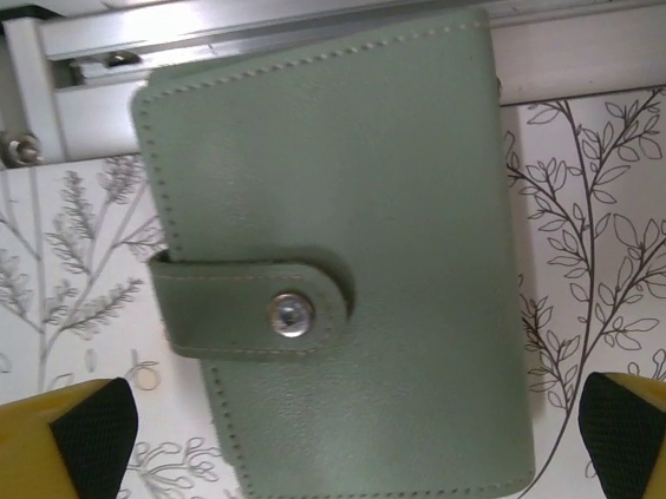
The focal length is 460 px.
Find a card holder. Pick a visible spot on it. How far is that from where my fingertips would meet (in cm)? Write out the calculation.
Where the fingertips would meet: pixel (356, 396), depth ~ 9.4 cm
Card holder: pixel (333, 263), depth ~ 9.7 cm
Forward = object depth - fingertip depth = 9.7 - 9.4 = 0.3 cm
Right of the fingertips ~ -0.5 cm
Down from the fingertips ~ -2.7 cm
Total distance = sqrt(forward**2 + right**2 + down**2) = sqrt(0.3**2 + (-0.5)**2 + (-2.7)**2) = 2.8 cm
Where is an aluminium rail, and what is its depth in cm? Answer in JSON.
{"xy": [604, 58], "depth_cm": 10.3}
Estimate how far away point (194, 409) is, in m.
0.125
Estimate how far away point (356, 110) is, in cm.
9.1
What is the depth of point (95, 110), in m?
0.126
